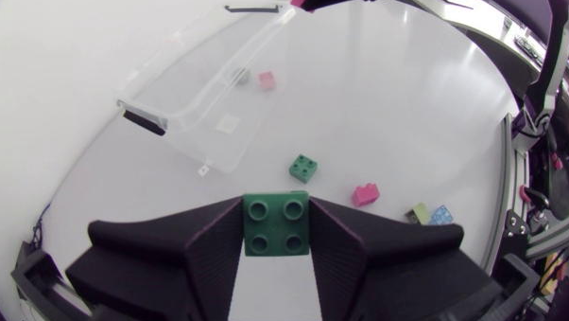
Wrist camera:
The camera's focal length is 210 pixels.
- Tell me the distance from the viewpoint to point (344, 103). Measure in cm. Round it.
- 39 centimetres
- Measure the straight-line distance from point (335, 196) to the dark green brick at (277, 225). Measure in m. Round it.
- 0.23 metres
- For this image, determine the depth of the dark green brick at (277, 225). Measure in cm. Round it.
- 10 centimetres
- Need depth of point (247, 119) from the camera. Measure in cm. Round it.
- 33 centimetres
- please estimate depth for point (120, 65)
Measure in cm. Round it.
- 41 centimetres
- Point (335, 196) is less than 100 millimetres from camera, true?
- no
